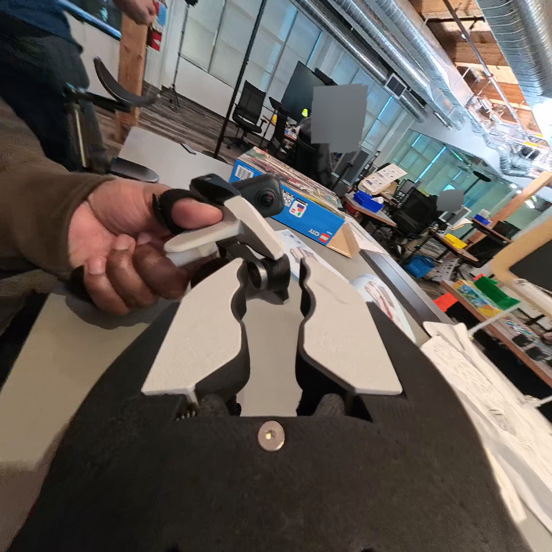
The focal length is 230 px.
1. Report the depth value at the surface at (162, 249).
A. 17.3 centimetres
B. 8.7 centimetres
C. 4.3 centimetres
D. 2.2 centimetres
A
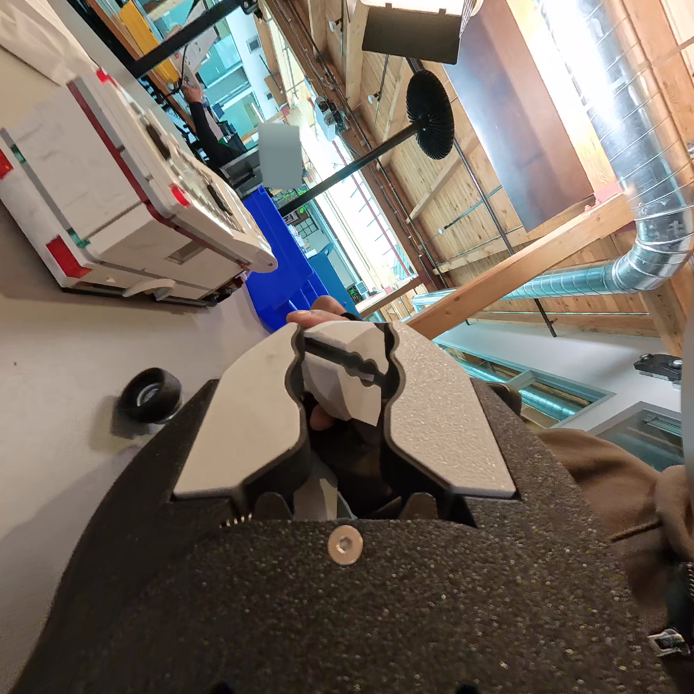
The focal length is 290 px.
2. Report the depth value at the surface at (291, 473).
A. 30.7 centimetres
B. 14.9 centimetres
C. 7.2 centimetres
C
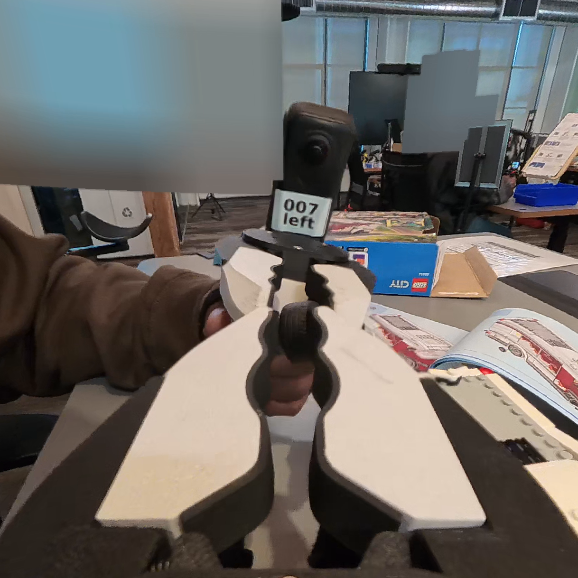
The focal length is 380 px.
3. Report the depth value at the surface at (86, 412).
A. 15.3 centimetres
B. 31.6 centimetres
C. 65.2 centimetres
B
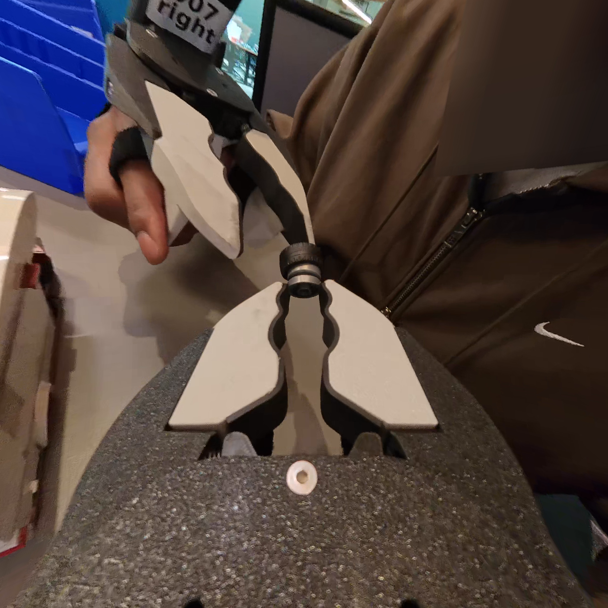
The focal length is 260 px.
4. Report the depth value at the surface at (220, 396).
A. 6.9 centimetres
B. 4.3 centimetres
A
